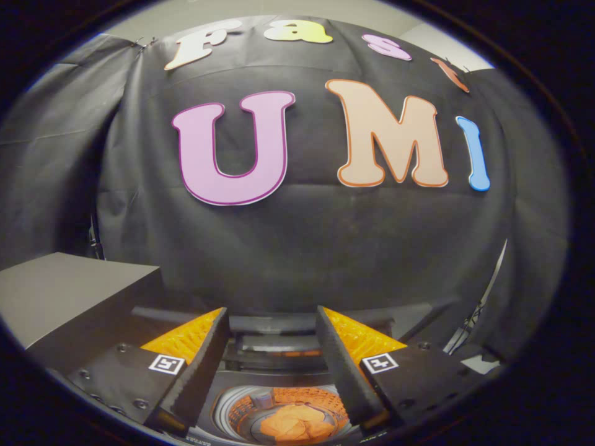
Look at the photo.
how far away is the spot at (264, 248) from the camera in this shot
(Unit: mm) The camera is 459 millimetres from the spot at (264, 248).
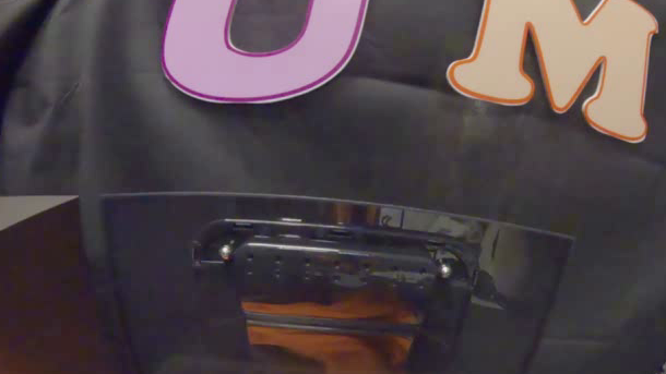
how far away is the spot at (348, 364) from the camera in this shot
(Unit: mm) The camera is 241 millimetres from the spot at (348, 364).
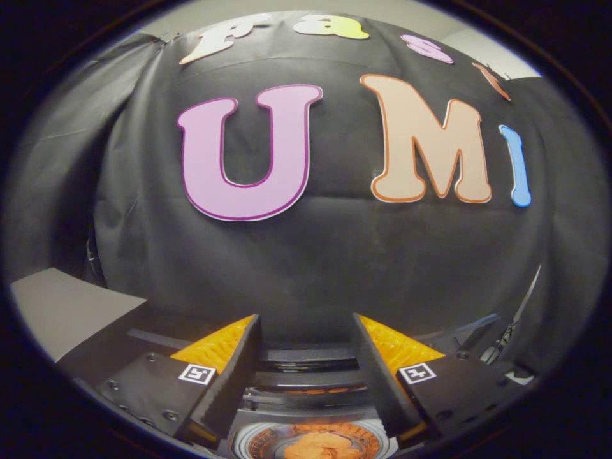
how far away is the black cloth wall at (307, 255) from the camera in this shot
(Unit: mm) The camera is 377 millimetres from the black cloth wall at (307, 255).
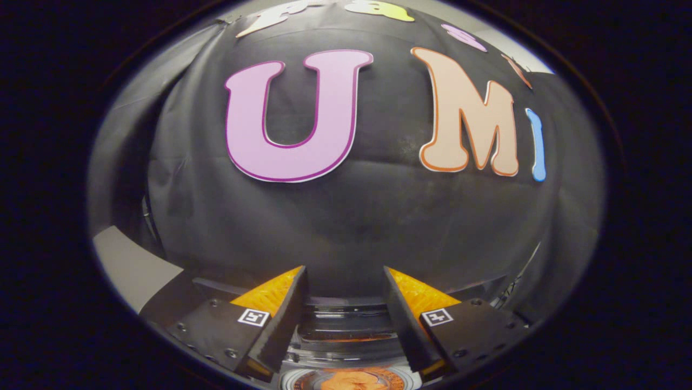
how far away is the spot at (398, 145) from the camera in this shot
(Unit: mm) The camera is 264 millimetres from the spot at (398, 145).
